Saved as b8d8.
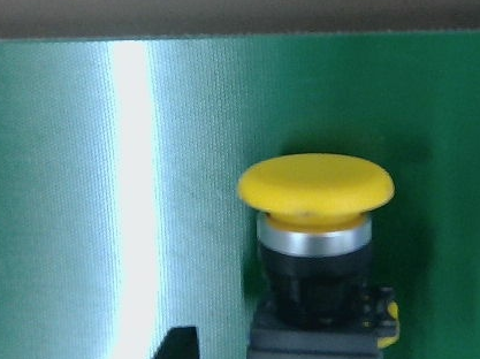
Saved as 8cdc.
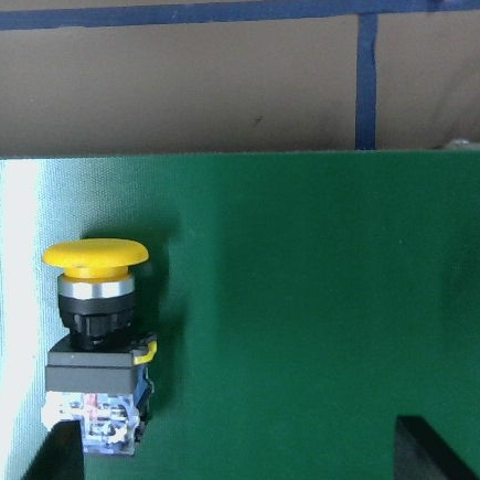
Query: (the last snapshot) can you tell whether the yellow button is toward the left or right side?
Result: left
